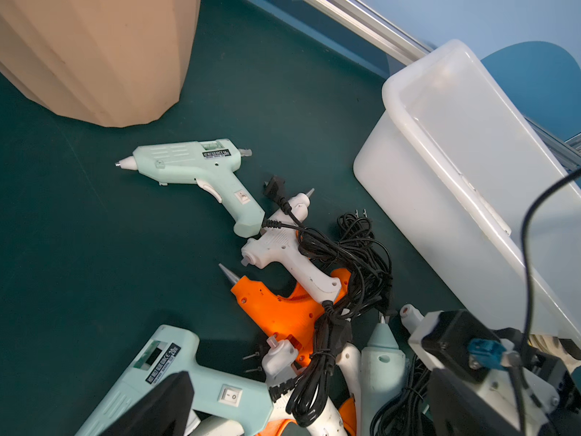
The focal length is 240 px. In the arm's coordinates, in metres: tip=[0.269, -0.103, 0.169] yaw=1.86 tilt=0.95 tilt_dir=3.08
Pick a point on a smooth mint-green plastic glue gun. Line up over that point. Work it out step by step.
Smooth mint-green plastic glue gun: at (209, 385)
Spot straight below the gripper: (237, 358)
Gap right in the picture ~ -0.025 m
Gap up in the picture ~ -0.015 m
Picture right, in the arm's axes = (cos(yaw), sin(yaw)) = (cos(1.86), sin(1.86)) = (-0.285, 0.958)
Picture up, in the arm's axes = (-sin(yaw), cos(yaw)) = (-0.958, -0.285)
Move = gap right * picture right + gap up * picture up = -0.025 * (-0.285, 0.958) + (-0.015) * (-0.958, -0.285) = (0.021, -0.020) m
New position = tip + move = (0.269, -0.103) + (0.021, -0.020) = (0.290, -0.123) m
Length of the move = sqrt(0.021**2 + (-0.020)**2) = 0.029 m
Lined up already (within 0.02 m)? 0.029 >= 0.02, so no
